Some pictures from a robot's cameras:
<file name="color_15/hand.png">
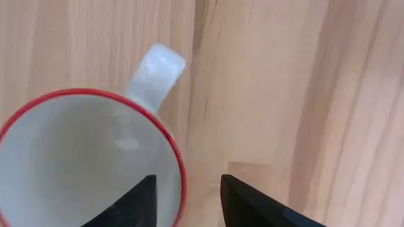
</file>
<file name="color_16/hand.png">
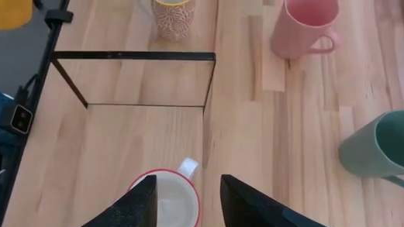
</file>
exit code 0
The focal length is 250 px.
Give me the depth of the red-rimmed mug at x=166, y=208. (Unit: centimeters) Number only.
28.2

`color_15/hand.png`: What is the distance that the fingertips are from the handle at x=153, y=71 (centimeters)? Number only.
5.1

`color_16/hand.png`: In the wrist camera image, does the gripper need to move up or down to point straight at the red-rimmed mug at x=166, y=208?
down

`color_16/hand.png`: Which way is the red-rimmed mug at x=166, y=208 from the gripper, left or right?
left

